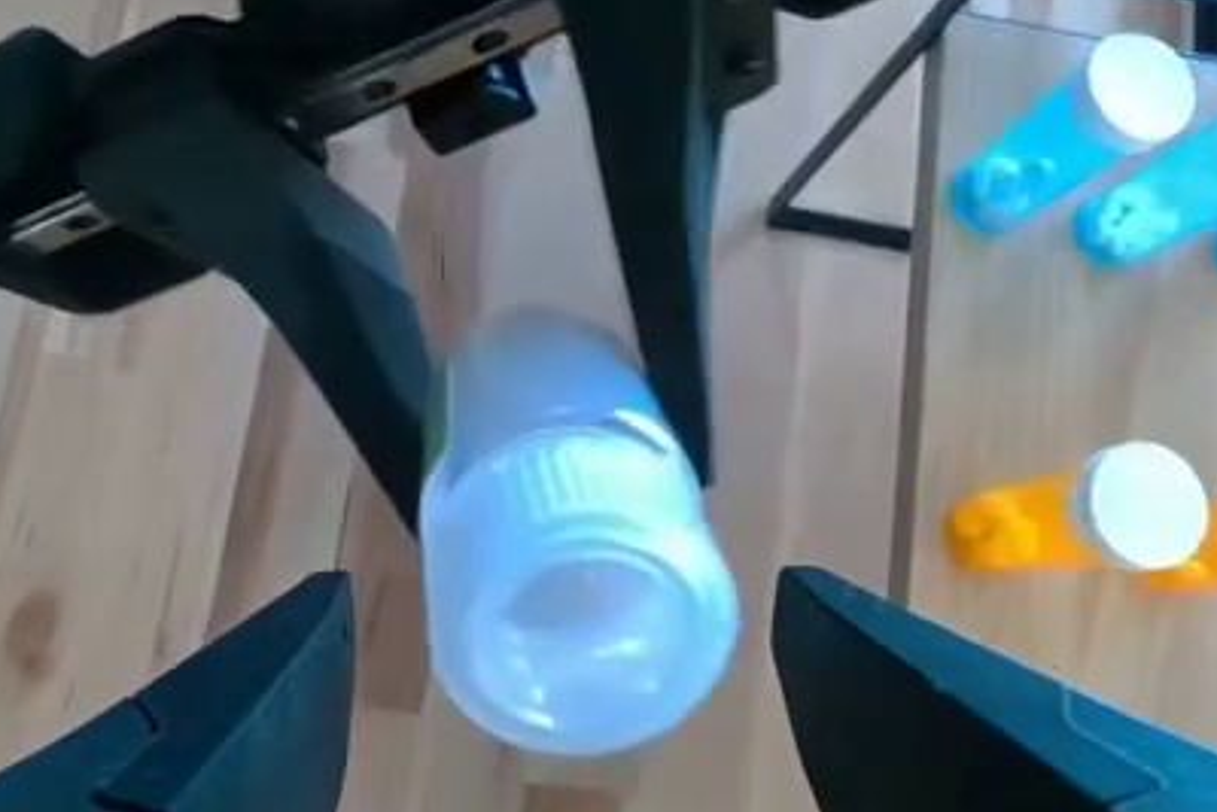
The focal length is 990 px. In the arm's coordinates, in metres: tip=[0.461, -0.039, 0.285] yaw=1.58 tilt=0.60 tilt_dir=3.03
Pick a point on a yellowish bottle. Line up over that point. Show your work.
Yellowish bottle: pixel (1108, 515)
Spot straight below the gripper: (581, 606)
Gap right in the image ≈ 0.124 m
Gap up in the image ≈ 0.026 m
Image right, in the arm's axes = (cos(yaw), sin(yaw)) = (cos(1.58), sin(1.58)) = (-0.009, 1.000)
Image up, in the arm's axes = (-sin(yaw), cos(yaw)) = (-1.000, -0.009)
Move = gap right * image right + gap up * image up = 0.124 * (-0.009, 1.000) + 0.026 * (-1.000, -0.009) = (-0.027, 0.124) m
Goal = tip + move = (0.461, -0.039) + (-0.027, 0.124) = (0.434, 0.085) m
Length of the move = sqrt((-0.027)^2 + 0.124^2) = 0.127 m
Already lined up (within 0.02 m)? 0.127 >= 0.02, so no
